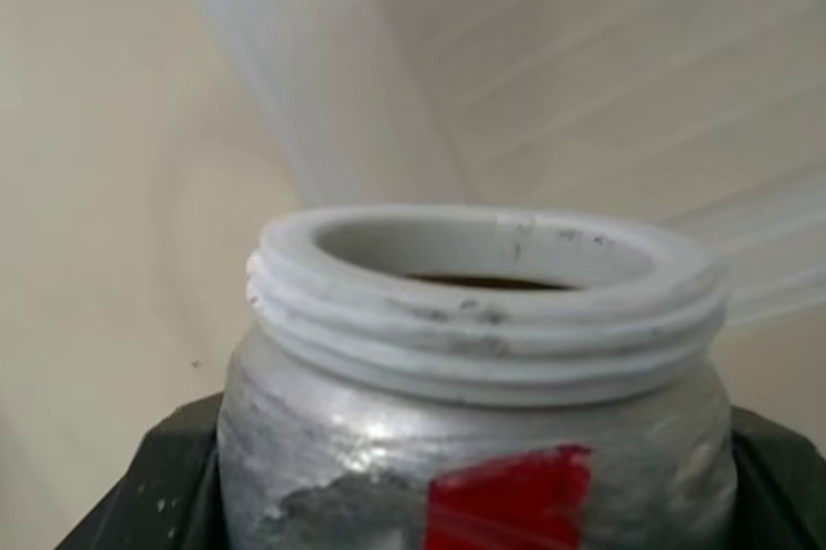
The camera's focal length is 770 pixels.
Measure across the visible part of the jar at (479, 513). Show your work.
True span: about 4.5 cm
Edges: (226, 513), (728, 513)
Span in the image = 728 - 226 = 502 px
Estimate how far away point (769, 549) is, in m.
0.067
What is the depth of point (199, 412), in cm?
7.9
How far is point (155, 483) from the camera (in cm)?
6.9
